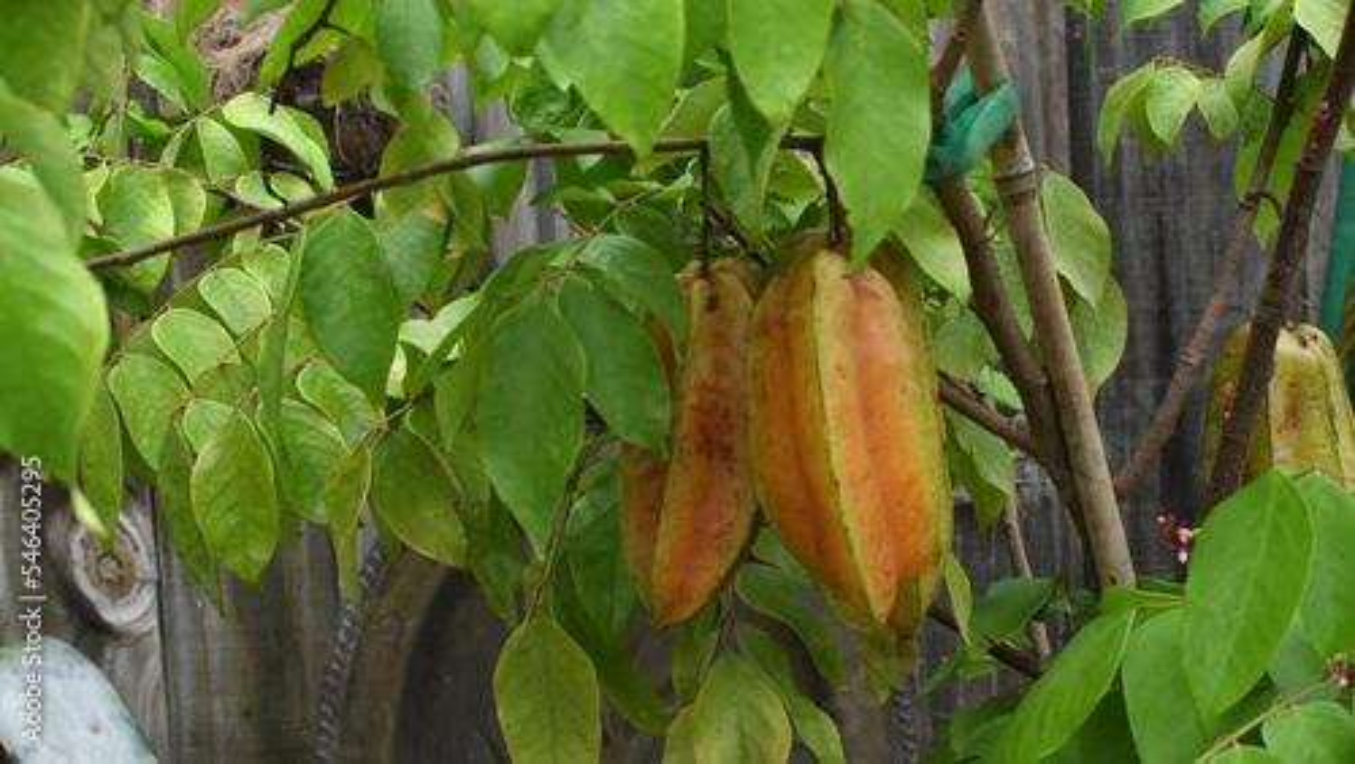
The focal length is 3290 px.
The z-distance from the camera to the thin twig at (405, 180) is 956 mm.
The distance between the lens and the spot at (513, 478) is 916 mm.
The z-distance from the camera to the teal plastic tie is 987 mm.
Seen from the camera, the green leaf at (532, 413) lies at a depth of 924 mm.
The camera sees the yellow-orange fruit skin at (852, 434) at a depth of 886 mm.
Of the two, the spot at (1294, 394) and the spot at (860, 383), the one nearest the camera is the spot at (860, 383).
